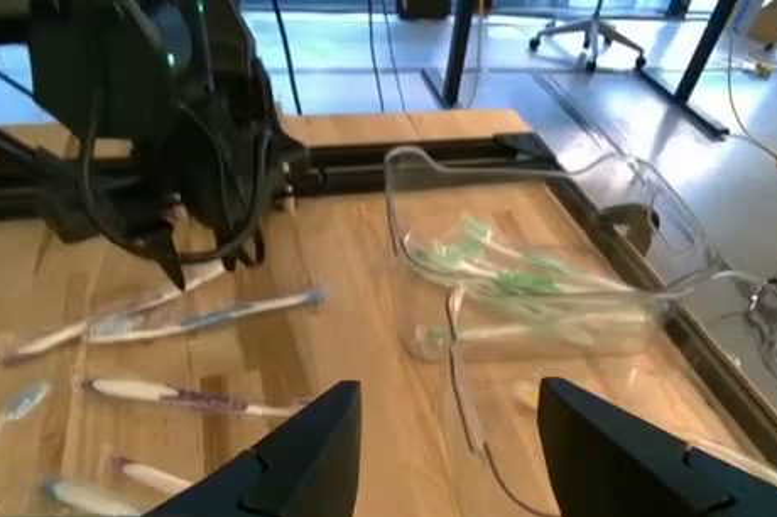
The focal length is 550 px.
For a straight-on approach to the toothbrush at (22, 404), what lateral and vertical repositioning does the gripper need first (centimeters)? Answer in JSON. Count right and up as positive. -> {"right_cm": -27.6, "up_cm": -14.1}
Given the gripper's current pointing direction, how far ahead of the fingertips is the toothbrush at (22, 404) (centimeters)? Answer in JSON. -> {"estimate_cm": 22.8}
